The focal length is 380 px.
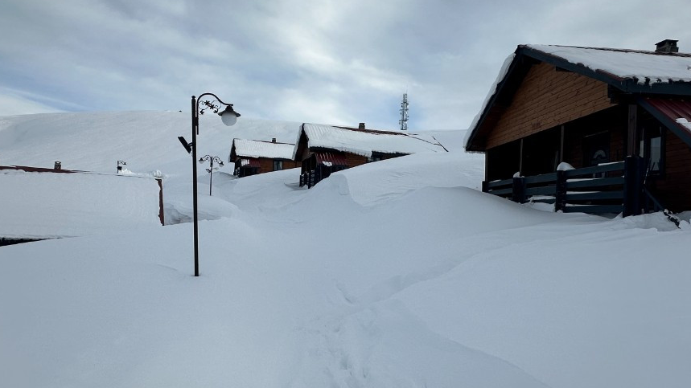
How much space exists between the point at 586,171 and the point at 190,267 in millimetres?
9664

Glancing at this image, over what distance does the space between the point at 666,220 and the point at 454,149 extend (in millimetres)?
75215

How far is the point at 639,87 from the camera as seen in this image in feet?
26.4

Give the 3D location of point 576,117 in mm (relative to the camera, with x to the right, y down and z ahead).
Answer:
(6217, -2054, 10592)

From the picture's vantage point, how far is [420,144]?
34.5 m

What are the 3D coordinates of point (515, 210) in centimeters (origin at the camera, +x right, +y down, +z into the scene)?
(474, 46, 1089)

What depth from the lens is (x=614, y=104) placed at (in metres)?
8.96

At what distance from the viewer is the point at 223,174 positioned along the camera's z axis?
147 feet

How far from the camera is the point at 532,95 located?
13.0m

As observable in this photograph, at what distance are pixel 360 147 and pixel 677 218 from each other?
82.6 feet

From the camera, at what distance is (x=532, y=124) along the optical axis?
12919mm

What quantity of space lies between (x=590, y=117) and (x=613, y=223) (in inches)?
222

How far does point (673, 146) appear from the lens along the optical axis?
32.2 feet

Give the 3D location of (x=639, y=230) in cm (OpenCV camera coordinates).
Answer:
(507, 63, 676)

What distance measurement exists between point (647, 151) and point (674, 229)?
5235 mm

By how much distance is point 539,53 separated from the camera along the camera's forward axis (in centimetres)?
1112

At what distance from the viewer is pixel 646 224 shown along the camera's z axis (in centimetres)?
708

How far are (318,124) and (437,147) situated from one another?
11.2m
